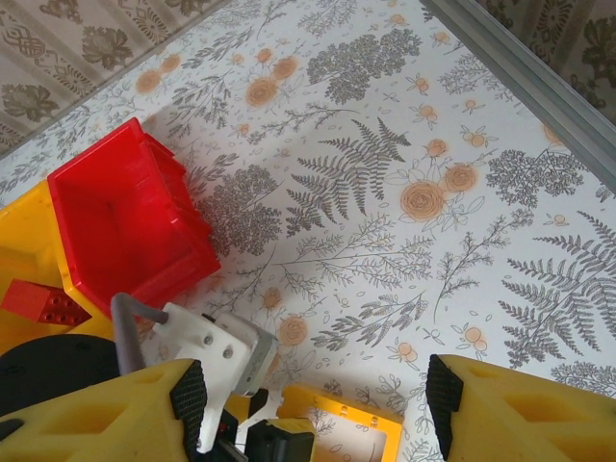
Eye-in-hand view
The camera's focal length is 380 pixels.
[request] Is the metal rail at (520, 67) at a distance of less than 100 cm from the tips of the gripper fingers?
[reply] yes
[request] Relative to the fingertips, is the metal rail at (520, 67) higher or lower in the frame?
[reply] higher
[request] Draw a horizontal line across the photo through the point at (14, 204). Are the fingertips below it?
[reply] yes
